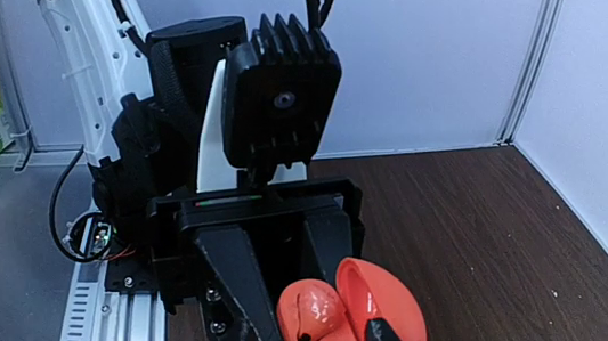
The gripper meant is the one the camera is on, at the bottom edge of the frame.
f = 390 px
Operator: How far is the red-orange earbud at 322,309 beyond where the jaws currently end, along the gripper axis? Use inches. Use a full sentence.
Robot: Depth-wise, along the approach, the red-orange earbud at 322,309 lies in front of the fingers by 0.6 inches.
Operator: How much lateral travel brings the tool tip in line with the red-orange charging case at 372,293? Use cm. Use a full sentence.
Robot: For the fingers to line up with the red-orange charging case at 372,293, the hand should shift 1.9 centimetres right.
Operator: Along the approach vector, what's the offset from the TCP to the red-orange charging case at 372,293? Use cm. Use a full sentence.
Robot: The fingertips would draw level with the red-orange charging case at 372,293 after a forward move of 1.6 centimetres.
